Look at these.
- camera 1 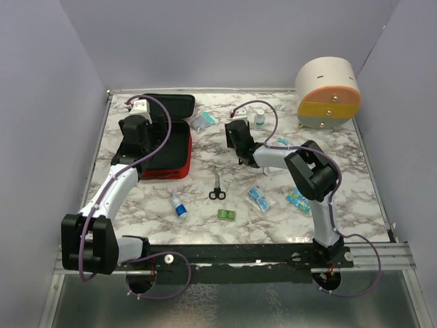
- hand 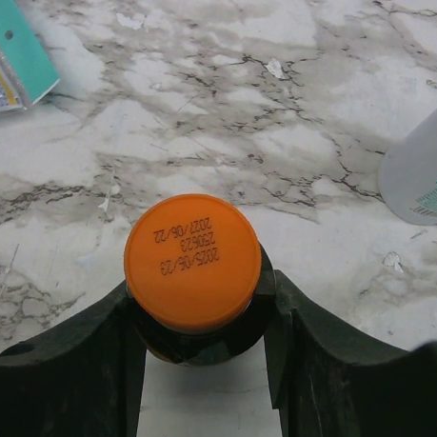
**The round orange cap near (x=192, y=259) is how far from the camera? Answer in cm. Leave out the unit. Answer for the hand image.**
8.5

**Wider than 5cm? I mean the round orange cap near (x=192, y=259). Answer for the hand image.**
No.

